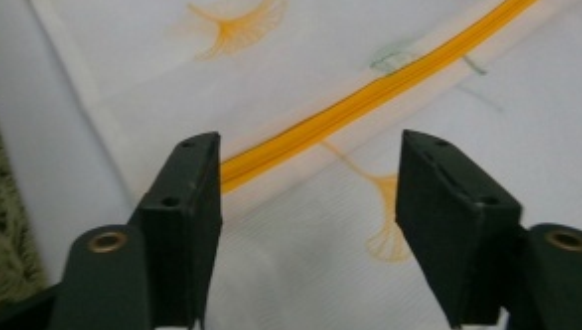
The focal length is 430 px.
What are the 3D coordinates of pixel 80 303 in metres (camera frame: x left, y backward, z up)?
(0.028, -0.056, -0.018)

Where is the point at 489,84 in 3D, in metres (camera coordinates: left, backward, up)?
(-0.084, -0.186, 0.034)

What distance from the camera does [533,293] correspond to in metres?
0.065

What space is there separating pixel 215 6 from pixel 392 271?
0.162 m

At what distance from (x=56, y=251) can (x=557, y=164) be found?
0.603ft

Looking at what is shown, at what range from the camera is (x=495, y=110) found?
0.584 ft

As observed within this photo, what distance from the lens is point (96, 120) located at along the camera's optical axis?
185 mm

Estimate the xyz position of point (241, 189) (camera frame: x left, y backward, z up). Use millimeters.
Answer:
(19, -160, -9)

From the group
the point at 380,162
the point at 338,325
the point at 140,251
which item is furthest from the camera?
the point at 380,162

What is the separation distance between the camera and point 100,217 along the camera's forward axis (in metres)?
0.157

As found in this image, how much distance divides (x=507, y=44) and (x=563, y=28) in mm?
30

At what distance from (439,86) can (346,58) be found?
0.043 m

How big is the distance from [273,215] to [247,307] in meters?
0.032

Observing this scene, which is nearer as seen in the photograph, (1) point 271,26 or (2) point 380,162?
(2) point 380,162

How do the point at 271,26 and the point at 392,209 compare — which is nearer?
the point at 392,209

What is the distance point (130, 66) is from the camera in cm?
20.2

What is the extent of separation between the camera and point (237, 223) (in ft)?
0.500

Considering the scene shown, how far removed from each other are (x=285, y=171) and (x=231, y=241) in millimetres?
33

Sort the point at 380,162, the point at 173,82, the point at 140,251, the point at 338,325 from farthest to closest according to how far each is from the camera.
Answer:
the point at 173,82 > the point at 380,162 > the point at 338,325 > the point at 140,251

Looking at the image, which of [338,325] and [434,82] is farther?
[434,82]

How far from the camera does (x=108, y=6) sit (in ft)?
0.756

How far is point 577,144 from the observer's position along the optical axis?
16.8cm

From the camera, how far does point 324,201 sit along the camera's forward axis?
0.156 meters
